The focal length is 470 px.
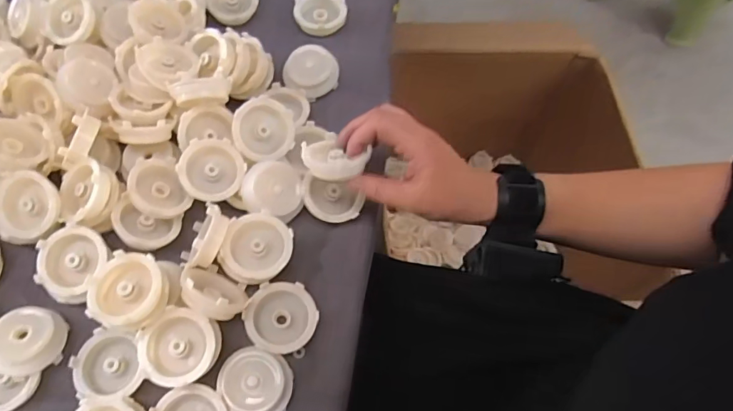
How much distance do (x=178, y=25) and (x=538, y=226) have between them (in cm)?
37.9

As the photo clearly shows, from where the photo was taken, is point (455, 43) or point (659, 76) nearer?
point (455, 43)

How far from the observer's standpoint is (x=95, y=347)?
329 millimetres

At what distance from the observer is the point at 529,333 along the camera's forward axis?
0.45 m

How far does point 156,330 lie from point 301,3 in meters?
0.37

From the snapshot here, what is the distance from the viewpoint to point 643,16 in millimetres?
1647

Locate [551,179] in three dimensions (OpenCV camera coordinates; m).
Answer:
(0.142, -0.019, 0.395)

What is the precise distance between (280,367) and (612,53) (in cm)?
147.1

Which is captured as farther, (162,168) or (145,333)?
(162,168)

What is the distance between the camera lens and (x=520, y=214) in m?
0.39

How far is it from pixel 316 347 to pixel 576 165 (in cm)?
104.3

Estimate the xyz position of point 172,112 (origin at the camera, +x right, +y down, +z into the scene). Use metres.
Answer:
(-0.179, -0.085, 0.420)

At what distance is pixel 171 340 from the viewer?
33.0 cm

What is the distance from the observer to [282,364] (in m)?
0.34

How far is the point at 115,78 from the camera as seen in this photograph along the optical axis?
0.41 meters

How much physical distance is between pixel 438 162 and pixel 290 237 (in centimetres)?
12.6

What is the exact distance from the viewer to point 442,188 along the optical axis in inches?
13.99

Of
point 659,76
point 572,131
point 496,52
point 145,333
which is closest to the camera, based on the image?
point 145,333

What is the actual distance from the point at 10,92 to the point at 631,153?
1.22 m

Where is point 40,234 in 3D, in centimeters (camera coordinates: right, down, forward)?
(-25.8, 2.3, 34.6)

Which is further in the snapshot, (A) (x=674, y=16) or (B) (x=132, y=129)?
(A) (x=674, y=16)

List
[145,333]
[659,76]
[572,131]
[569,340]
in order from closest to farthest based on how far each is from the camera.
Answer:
1. [145,333]
2. [569,340]
3. [572,131]
4. [659,76]

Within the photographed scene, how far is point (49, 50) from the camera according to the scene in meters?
0.43
